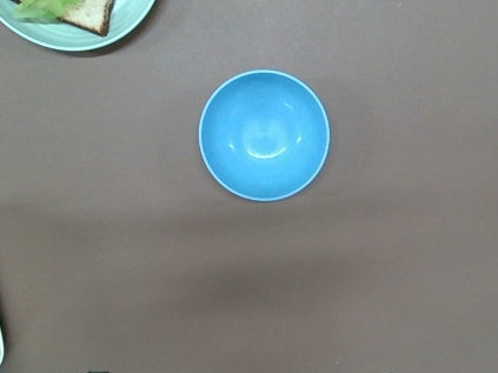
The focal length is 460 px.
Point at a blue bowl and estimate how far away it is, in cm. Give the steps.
Position in the image: (264, 121)
Edge pixels: (199, 135), (329, 135)
Apparent size = 329 − 199 = 130 px
Real size ≈ 13.4 cm
Distance = focal length × real size ÷ apparent size = 460 × 13.4 ÷ 130 = 47.4 cm
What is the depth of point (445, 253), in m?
0.564
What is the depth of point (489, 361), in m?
0.602
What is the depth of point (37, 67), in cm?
49.5
